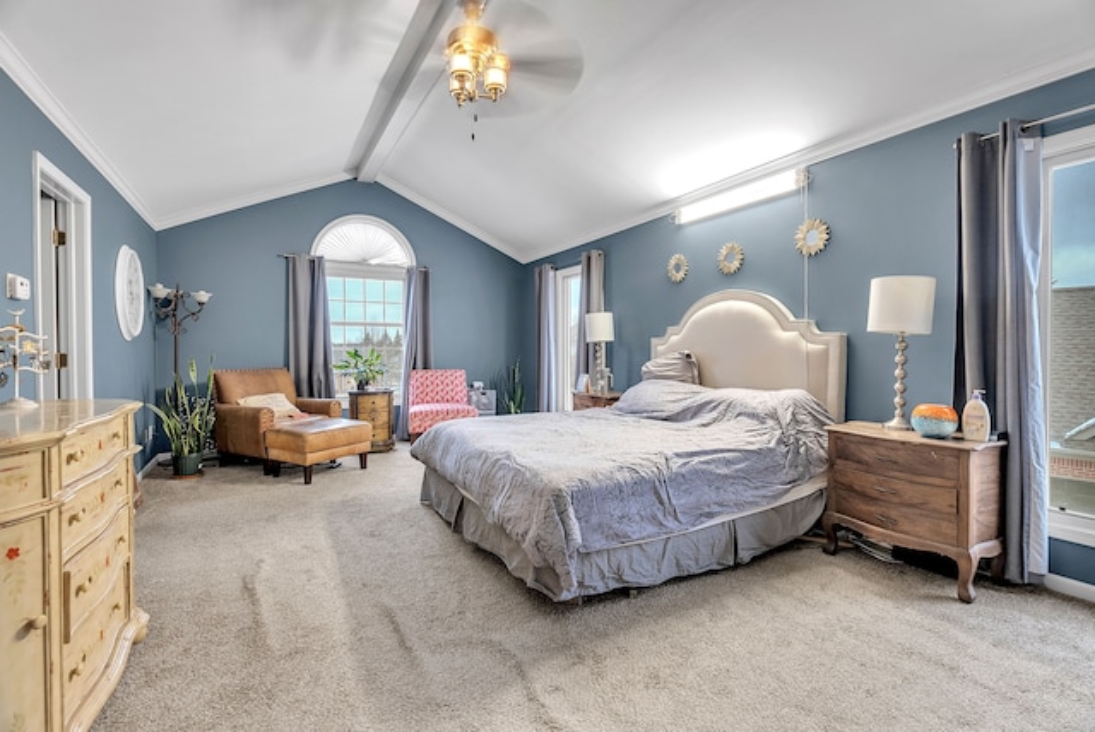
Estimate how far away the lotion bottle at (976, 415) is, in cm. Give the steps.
Edges: (977, 389), (977, 442)
Physical size ~ 24.2 cm
Size in pixels = 442 - 389 = 53 px
Focal length ~ 540 px
Depth = focal length * physical size / size in pixels = 540 * 24.2 / 53 = 246.6 cm
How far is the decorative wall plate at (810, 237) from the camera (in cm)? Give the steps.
Edges: (812, 218), (812, 256)
Physical size ~ 25.4 cm
Size in pixels = 256 - 218 = 38 px
Depth = focal length * physical size / size in pixels = 540 * 25.4 / 38 = 360.9 cm
